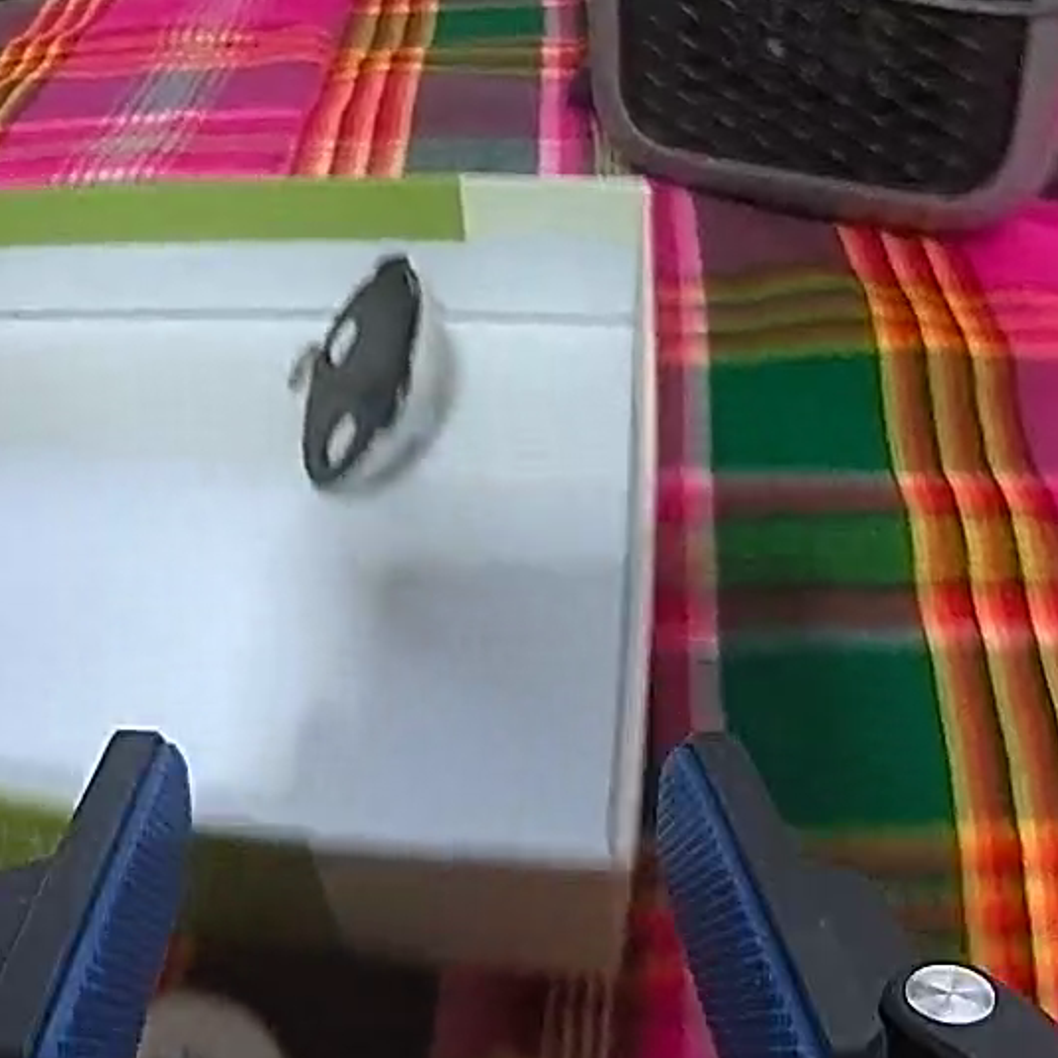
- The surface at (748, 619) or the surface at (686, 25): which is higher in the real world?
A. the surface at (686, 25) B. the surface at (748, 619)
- A
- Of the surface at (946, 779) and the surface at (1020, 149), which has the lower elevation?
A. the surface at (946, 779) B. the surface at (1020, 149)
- A
